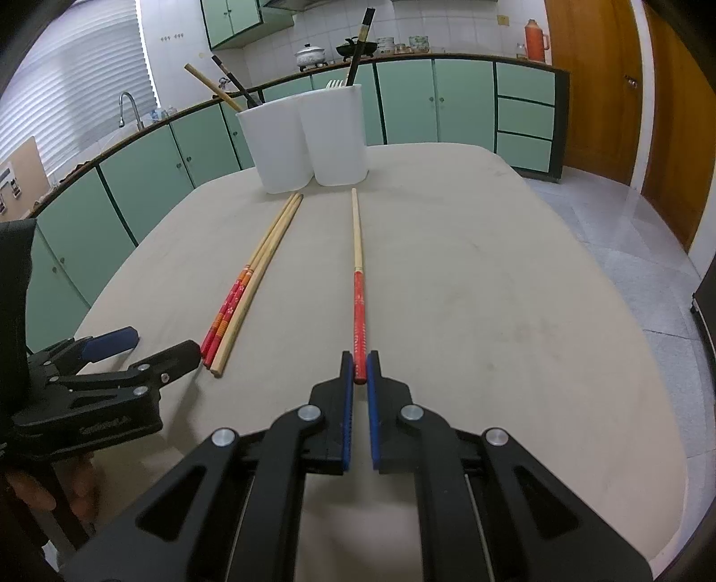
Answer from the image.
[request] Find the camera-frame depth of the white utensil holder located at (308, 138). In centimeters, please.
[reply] 28.1
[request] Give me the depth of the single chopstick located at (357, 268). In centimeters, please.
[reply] 18.6
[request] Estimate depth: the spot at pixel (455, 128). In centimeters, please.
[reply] 139.9
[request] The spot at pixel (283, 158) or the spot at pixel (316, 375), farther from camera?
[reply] spot at pixel (283, 158)
